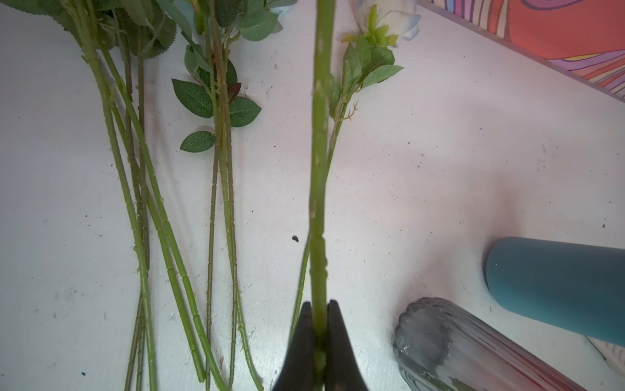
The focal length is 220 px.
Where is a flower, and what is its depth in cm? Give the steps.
Position in the image: (387, 18)
Opposite edges: (358, 22), (417, 22)
Size in pixels = 417 - 358 = 59 px
Real size: about 7.2 cm
Depth = focal length * real size / size in pixels = 220 * 7.2 / 59 = 26.8 cm
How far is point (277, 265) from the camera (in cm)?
23.7
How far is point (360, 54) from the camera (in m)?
0.265
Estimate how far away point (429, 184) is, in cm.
30.6
